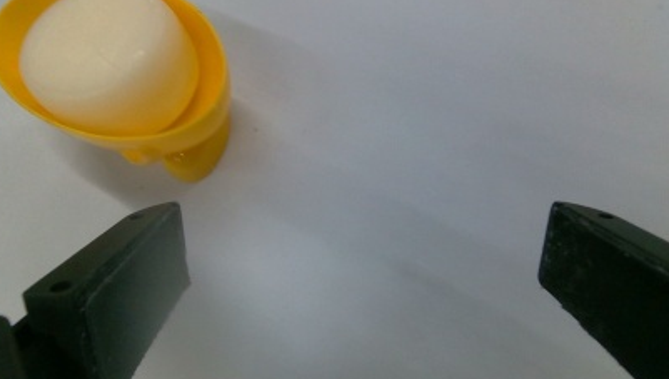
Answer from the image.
Out of the spot at (566, 267) and the spot at (503, 206), which one is the farther away? spot at (503, 206)
Out of the spot at (541, 334) and the spot at (262, 12), which one is the farther away? spot at (262, 12)
I'm wondering how far the spot at (566, 267) is from the spot at (272, 311). (Unit: inches) Number only. 4.5
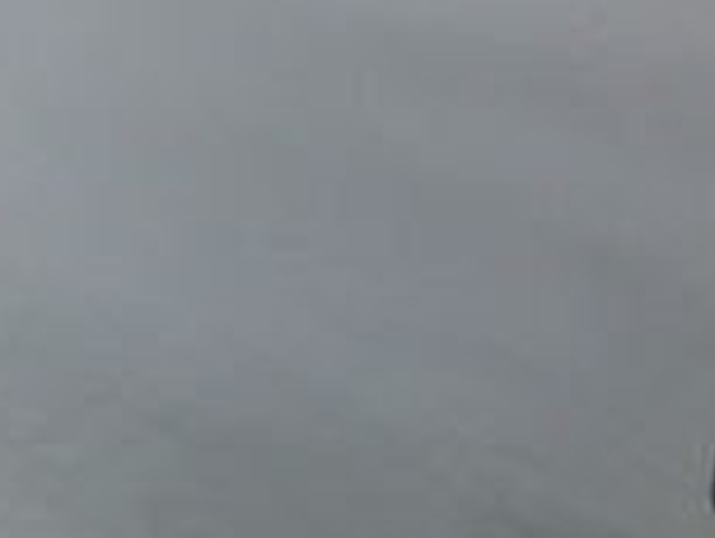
Out of the spot at (16, 301) and the spot at (670, 49), which one is the farther away? spot at (670, 49)
I'm wondering how far the spot at (16, 301) is from the spot at (240, 138). (Unit: inches) Number only. 1.7
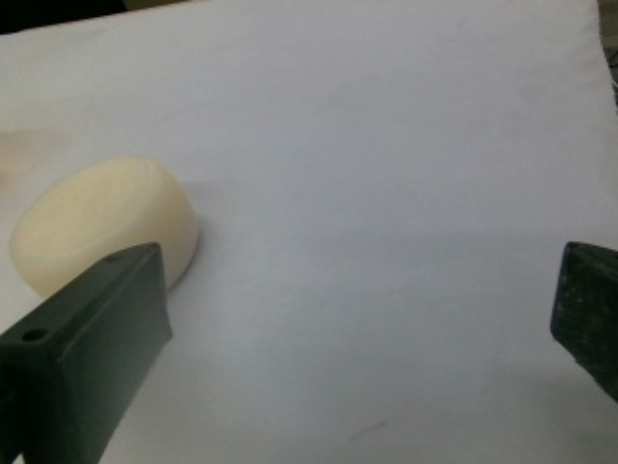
Out of the spot at (122, 205) and the spot at (273, 120), which one is the farther away? spot at (273, 120)
I'm wondering how far the spot at (551, 91) is from the spot at (572, 379). (Unit: inches) Number only. 5.6
